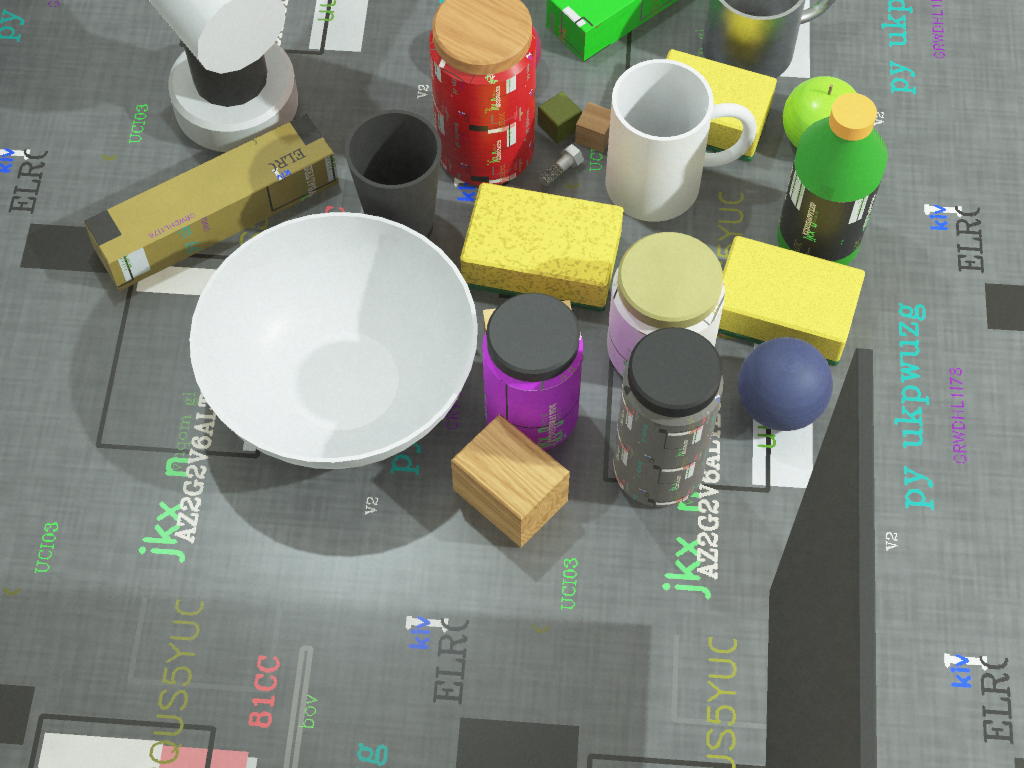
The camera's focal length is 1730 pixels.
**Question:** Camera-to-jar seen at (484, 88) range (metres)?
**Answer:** It's roughly 1.21 m from the lens.

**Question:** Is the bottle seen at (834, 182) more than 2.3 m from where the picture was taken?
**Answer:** Nope.

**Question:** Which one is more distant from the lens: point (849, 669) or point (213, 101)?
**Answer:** My answer is point (213, 101).

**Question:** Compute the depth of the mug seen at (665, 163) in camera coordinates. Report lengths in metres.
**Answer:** Approximately 1.24 m.

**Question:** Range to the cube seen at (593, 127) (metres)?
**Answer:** The camera is 1.32 m from the cube seen at (593, 127).

